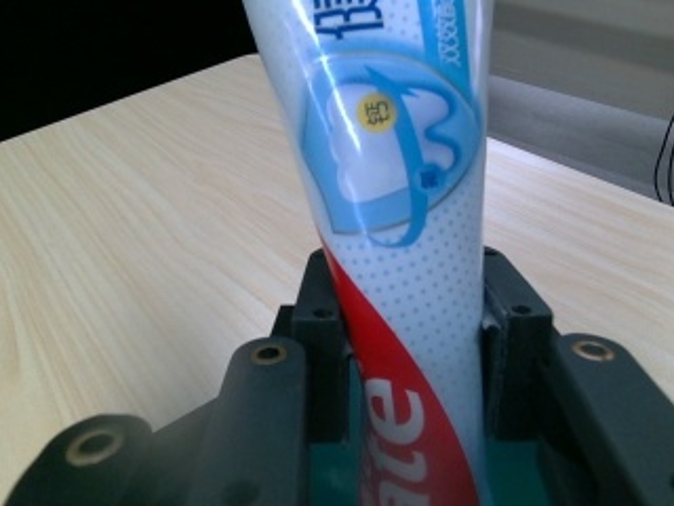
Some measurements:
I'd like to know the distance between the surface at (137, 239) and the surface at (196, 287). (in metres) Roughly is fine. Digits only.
0.07
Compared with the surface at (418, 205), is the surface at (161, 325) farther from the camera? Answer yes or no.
yes
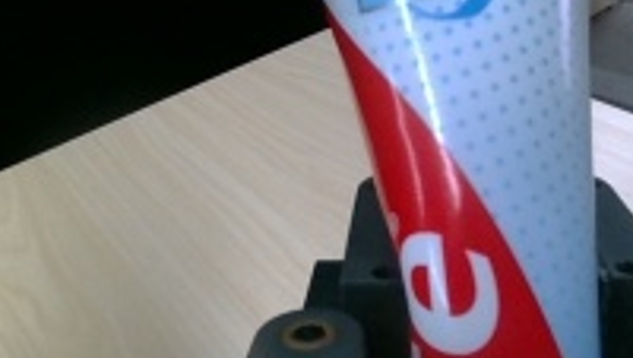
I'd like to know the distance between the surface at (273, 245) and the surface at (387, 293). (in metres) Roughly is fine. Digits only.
0.33
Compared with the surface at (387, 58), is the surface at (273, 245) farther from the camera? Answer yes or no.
yes
